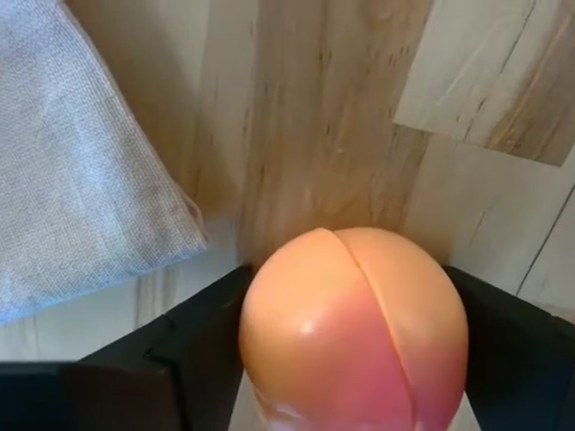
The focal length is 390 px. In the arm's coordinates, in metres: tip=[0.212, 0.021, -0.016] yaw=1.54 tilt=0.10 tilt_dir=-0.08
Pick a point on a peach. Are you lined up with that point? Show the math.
Peach: pixel (351, 329)
Going straight down, the gripper lands at: (354, 288)
Error right in the image: about -0.003 m
Error up in the image: about 0.014 m (measured parallel to the ground, though from here the point appears below the landing spot)
Image right, in the arm's axes = (cos(yaw), sin(yaw)) = (cos(1.54), sin(1.54)) = (0.031, 1.000)
Image up, in the arm's axes = (-sin(yaw), cos(yaw)) = (-1.000, 0.031)
Move = error right * image right + error up * image up = -0.003 * (0.031, 1.000) + 0.014 * (-1.000, 0.031) = (-0.014, -0.003) m
New position = tip + move = (0.212, 0.021) + (-0.014, -0.003) = (0.198, 0.018) m
Distance to move = sqrt((-0.014)^2 + (-0.003)^2) = 0.014 m
Lined up (within 0.02 m)? 0.014 < 0.02, so yes
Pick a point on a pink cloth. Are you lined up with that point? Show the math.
Pink cloth: pixel (40, 168)
Going straight down, the gripper lands at: (354, 288)
Error right in the image: about -0.074 m
Error up in the image: about 0.038 m
Image right, in the arm's axes = (cos(yaw), sin(yaw)) = (cos(1.54), sin(1.54)) = (0.031, 1.000)
Image up, in the arm's axes = (-sin(yaw), cos(yaw)) = (-1.000, 0.031)
Move = error right * image right + error up * image up = -0.074 * (0.031, 1.000) + 0.038 * (-1.000, 0.031) = (-0.040, -0.073) m
New position = tip + move = (0.212, 0.021) + (-0.040, -0.073) = (0.172, -0.052) m
Distance to move = sqrt((-0.040)^2 + (-0.073)^2) = 0.083 m
Lined up (within 0.02 m)? 0.083 >= 0.02, so no
